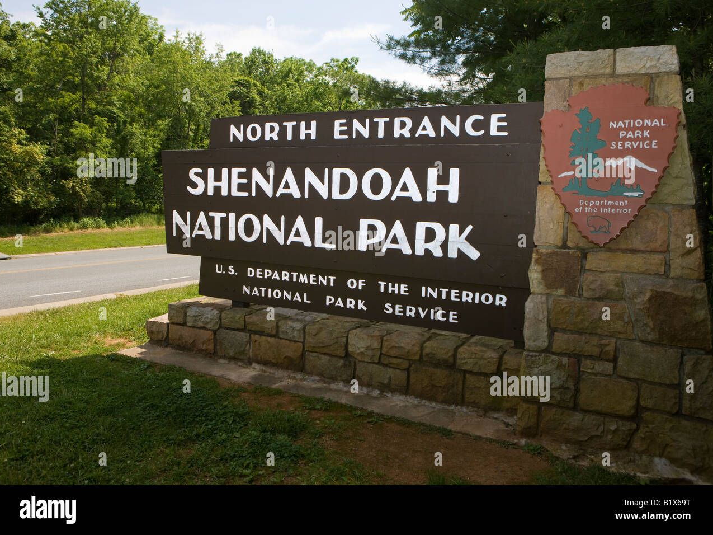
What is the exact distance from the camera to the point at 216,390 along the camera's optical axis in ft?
17.7

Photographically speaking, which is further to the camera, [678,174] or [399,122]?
[399,122]

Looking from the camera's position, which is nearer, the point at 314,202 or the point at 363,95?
the point at 314,202

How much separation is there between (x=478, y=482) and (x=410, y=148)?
2847mm

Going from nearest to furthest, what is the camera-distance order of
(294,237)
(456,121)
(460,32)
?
(456,121), (294,237), (460,32)

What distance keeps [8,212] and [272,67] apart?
37.9 metres

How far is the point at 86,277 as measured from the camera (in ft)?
42.1

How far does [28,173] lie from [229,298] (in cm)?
2104

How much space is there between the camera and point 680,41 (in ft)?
20.1

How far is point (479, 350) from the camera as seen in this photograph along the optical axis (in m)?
4.90

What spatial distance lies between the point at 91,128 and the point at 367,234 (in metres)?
26.1

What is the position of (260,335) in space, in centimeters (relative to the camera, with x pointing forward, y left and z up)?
(614, 103, -73)

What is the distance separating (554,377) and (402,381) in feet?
4.80

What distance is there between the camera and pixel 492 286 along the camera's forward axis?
491 centimetres

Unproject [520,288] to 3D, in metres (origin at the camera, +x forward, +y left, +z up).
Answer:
(4.78, -1.37, -0.17)

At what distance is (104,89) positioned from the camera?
29.4 m

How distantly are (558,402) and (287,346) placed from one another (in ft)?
9.14

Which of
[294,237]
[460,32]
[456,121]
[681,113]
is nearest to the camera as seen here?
[681,113]

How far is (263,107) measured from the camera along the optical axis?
4620cm

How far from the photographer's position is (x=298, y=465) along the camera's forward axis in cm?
401

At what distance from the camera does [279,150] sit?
19.3 feet

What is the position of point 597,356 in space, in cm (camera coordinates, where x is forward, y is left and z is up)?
(416, -175, -65)

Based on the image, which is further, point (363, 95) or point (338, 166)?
point (363, 95)
